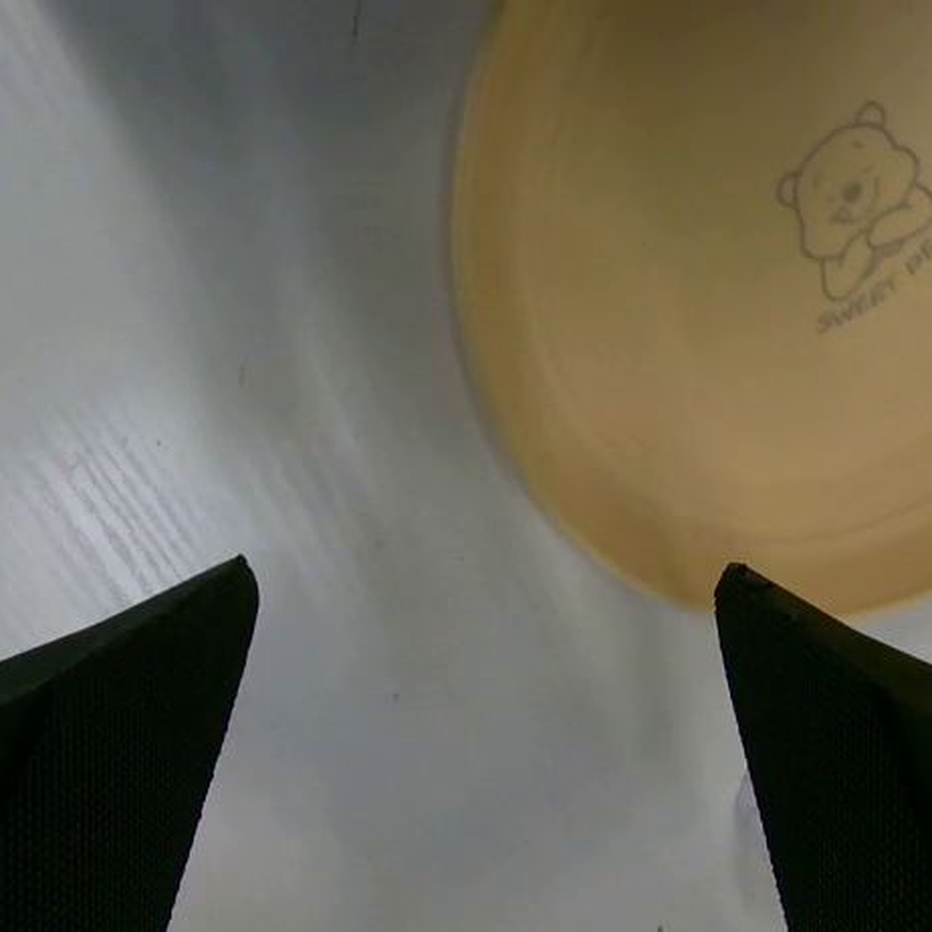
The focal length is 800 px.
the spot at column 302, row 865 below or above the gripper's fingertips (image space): below
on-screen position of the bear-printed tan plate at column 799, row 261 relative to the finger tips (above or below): above
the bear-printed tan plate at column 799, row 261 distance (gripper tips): 4 inches
